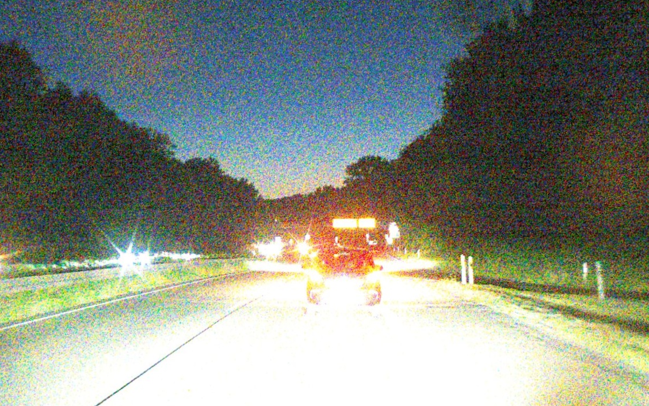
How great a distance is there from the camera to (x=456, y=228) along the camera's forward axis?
74.6 m

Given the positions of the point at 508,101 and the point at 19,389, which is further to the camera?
the point at 508,101

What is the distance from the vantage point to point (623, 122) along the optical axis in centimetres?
4057

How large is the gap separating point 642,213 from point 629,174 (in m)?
1.99

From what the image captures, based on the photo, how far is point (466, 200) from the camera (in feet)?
202

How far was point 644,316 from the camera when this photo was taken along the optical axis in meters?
22.6

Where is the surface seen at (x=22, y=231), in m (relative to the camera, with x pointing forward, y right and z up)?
(77.27, -25.14, -2.24)

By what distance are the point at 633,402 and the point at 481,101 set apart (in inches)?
2236

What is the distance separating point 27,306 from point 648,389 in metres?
13.8

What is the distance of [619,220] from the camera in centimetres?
4326

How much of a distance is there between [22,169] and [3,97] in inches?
171

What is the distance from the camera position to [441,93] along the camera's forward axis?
2916 inches

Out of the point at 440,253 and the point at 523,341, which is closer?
the point at 523,341

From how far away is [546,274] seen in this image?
44.9m

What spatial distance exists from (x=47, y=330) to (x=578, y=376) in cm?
980

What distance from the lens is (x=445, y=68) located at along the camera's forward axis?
7651cm

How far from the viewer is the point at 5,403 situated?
351 inches

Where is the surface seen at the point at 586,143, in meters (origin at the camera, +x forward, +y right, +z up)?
(44.78, 12.62, 2.71)

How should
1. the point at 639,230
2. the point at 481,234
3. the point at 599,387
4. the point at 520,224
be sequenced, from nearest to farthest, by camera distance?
the point at 599,387 → the point at 639,230 → the point at 520,224 → the point at 481,234

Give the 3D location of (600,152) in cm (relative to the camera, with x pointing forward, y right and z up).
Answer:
(4394, 1303, 225)

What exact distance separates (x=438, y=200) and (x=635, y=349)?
186 ft

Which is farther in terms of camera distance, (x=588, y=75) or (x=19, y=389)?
(x=588, y=75)

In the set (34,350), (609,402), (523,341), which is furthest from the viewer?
(523,341)
